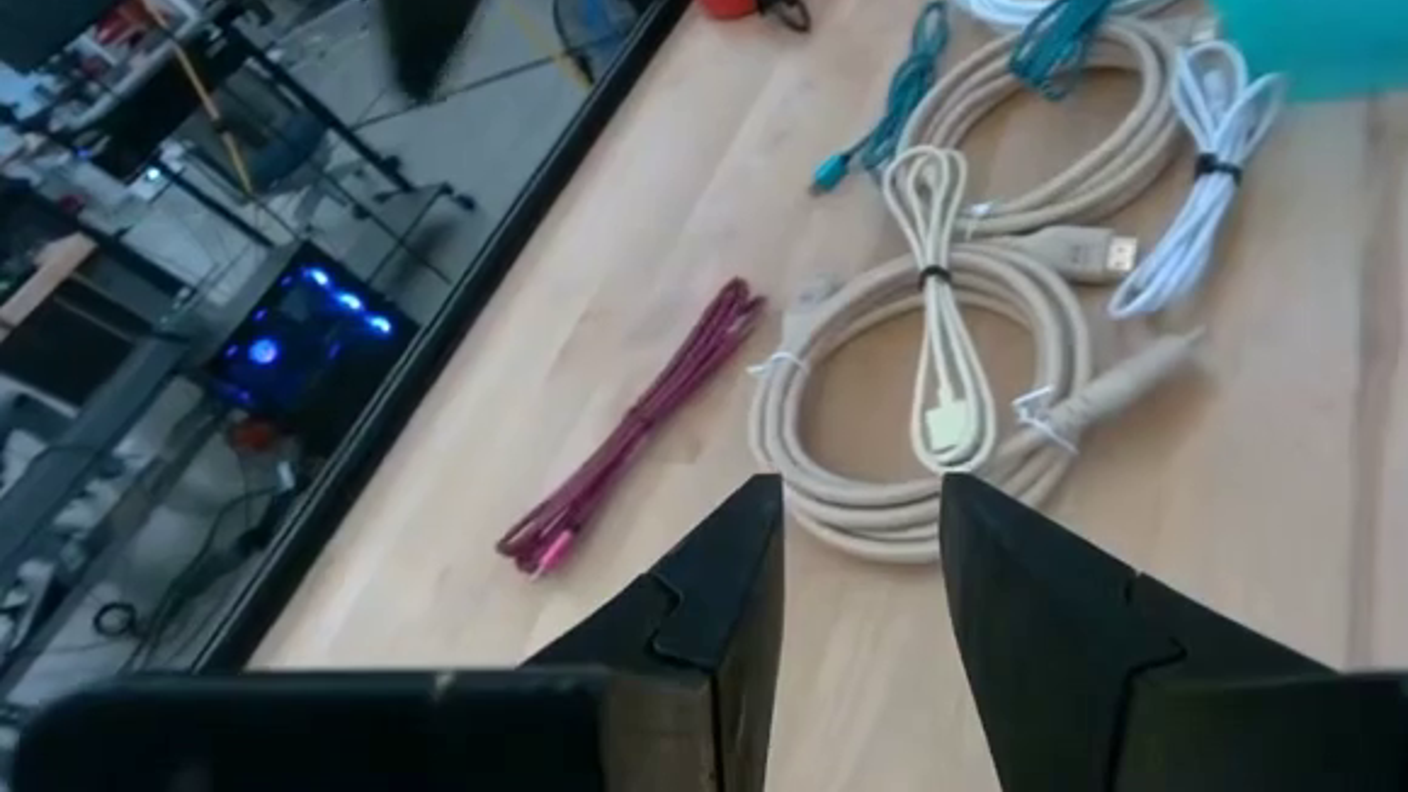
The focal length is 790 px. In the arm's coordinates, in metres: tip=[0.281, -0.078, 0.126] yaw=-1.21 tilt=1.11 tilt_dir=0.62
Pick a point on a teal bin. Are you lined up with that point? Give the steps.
Teal bin: pixel (1372, 3)
Spot straight below the gripper: (1072, 748)
Gap right in the image ≈ 0.149 m
Gap up in the image ≈ 0.194 m
Image right, in the arm's axes = (cos(yaw), sin(yaw)) = (cos(-1.21), sin(-1.21)) = (0.353, -0.936)
Image up, in the arm's axes = (-sin(yaw), cos(yaw)) = (0.936, 0.353)
Move = gap right × image right + gap up × image up = 0.149 × (0.353, -0.936) + 0.194 × (0.936, 0.353) = (0.234, -0.071) m
New position = tip + move = (0.281, -0.078) + (0.234, -0.071) = (0.515, -0.149) m
Length of the move = √(0.234² + (-0.071)²) = 0.245 m
Lined up (within 0.02 m)? 0.245 ≥ 0.02, so no
